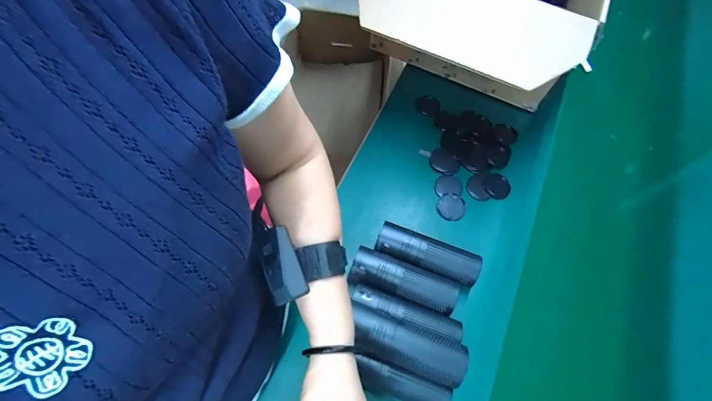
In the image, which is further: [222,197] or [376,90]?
[376,90]

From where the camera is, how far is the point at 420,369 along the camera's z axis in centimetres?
44.0

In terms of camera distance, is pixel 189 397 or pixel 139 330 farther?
pixel 189 397

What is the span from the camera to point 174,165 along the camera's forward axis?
0.579ft

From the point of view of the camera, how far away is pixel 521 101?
0.715m

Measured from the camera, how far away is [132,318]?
0.172 metres

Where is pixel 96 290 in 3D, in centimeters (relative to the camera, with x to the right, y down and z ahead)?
(-12.0, 4.1, 16.0)

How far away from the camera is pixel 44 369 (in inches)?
6.14

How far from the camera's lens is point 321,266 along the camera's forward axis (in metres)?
0.342

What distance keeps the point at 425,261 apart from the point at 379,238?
7.9 centimetres

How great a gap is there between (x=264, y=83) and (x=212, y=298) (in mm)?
150

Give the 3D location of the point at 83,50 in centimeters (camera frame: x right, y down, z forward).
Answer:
(-11.6, -6.4, 14.8)

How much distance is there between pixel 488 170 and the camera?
2.164 ft

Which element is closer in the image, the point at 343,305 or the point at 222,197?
the point at 222,197

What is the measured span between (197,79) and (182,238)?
3.32 inches

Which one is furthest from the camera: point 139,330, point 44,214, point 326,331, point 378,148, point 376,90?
point 376,90

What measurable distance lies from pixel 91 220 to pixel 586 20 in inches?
26.04

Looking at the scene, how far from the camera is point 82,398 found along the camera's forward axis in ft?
0.538

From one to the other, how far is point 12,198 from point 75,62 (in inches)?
2.38

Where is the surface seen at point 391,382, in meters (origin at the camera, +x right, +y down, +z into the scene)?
(0.047, 0.241, 0.460)

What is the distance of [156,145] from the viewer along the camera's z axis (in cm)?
17.1

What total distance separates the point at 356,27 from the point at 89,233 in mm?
1464

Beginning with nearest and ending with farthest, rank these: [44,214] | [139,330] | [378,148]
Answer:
[44,214] < [139,330] < [378,148]
